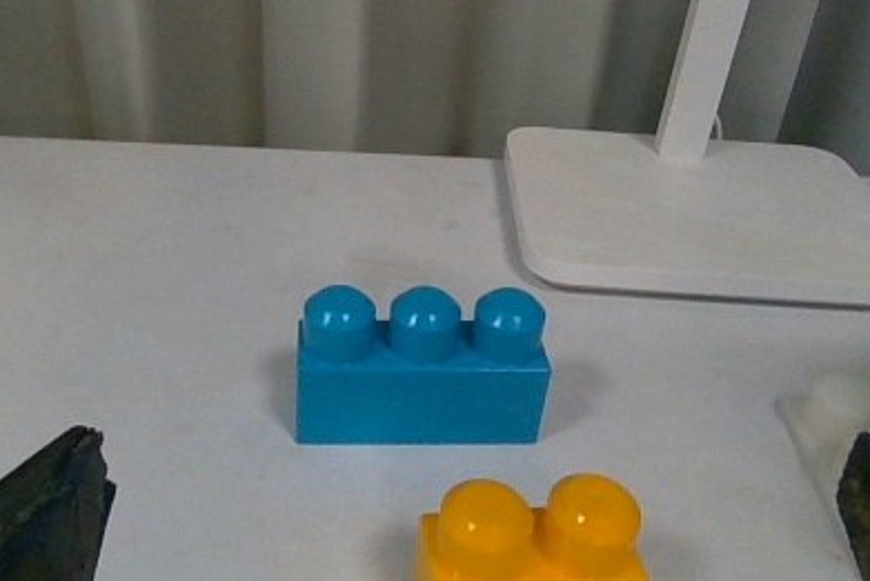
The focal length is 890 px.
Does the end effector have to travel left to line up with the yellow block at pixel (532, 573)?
No.
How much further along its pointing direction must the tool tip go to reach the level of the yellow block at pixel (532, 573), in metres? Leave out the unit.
0.102
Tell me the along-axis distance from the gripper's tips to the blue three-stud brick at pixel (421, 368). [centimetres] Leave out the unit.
19.6
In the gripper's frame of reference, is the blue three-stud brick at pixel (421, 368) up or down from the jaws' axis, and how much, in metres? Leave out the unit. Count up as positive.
-0.123
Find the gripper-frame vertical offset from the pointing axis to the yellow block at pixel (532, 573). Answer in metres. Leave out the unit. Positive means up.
-0.129
